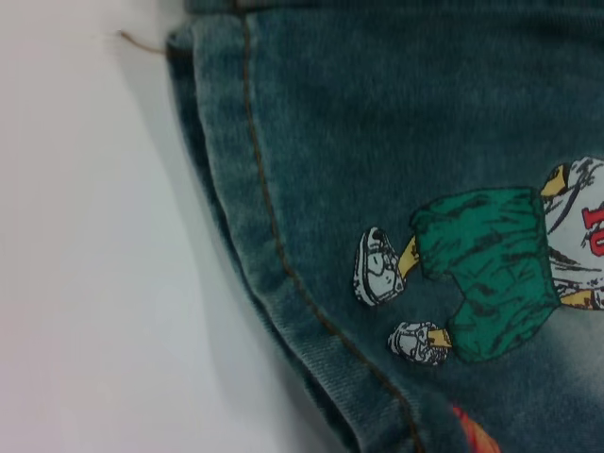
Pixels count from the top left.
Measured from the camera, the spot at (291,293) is 17 centimeters away.
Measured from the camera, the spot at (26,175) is 15 centimeters away.
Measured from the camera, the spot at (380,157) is 19 centimeters away.
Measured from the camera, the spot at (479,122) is 21 centimeters away.
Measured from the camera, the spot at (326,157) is 18 centimeters away.
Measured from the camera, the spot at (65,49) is 15 centimeters away.
